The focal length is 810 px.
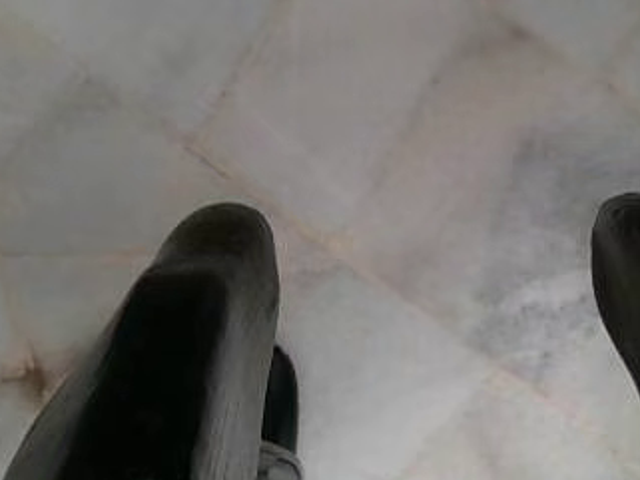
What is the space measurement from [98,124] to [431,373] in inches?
13.41

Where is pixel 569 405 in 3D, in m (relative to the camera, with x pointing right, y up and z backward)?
(0.205, -0.136, -0.666)

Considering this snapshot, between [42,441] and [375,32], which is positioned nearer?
[42,441]

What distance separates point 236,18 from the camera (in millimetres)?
669

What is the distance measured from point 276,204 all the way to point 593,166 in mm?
272

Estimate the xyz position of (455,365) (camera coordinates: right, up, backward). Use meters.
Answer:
(0.111, -0.102, -0.664)

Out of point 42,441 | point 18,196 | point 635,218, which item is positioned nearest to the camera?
point 42,441

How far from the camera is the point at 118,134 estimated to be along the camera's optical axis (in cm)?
66.3

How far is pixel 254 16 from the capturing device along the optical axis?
67.0 cm

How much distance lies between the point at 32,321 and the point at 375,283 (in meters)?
0.275

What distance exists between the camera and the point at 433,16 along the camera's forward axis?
0.676 meters

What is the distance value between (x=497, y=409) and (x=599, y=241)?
0.590m

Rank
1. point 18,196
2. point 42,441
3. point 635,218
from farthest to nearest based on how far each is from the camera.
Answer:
point 18,196, point 635,218, point 42,441

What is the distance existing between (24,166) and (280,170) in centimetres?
20.7

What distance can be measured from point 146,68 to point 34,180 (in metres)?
0.128

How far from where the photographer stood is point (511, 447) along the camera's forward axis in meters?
0.663

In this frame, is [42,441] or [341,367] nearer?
[42,441]

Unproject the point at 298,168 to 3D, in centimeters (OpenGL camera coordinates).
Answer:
(-1.8, 6.0, -66.7)

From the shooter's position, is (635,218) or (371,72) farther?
(371,72)

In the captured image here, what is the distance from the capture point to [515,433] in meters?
0.664

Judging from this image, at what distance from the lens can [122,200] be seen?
2.168ft

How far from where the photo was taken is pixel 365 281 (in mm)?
665

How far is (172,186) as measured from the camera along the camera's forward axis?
0.663 meters
